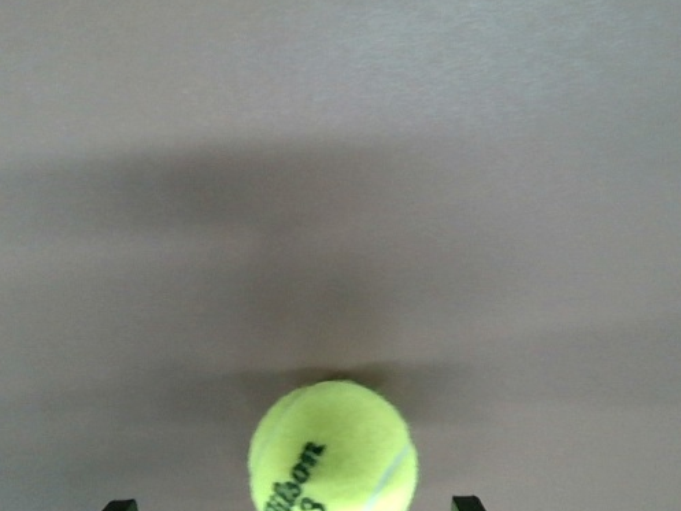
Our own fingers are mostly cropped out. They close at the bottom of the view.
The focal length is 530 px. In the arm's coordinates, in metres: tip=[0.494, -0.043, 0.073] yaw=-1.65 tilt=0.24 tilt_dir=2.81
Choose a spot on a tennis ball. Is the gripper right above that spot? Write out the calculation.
Tennis ball: at (332, 455)
Where the gripper would land: (304, 457)
Gap right in the image ≈ 0.010 m
Gap up in the image ≈ 0.001 m
Image right, in the arm's axes = (cos(yaw), sin(yaw)) = (cos(-1.65), sin(-1.65)) = (-0.079, -0.997)
Image up, in the arm's axes = (-sin(yaw), cos(yaw)) = (0.997, -0.079)
Move = gap right * image right + gap up * image up = 0.010 * (-0.079, -0.997) + 0.001 * (0.997, -0.079) = (0.000, -0.010) m
New position = tip + move = (0.494, -0.043) + (0.000, -0.010) = (0.494, -0.053) m
Distance to move = sqrt(0.000^2 + (-0.010)^2) = 0.010 m
Lined up (within 0.02 m)? 0.010 < 0.02, so yes
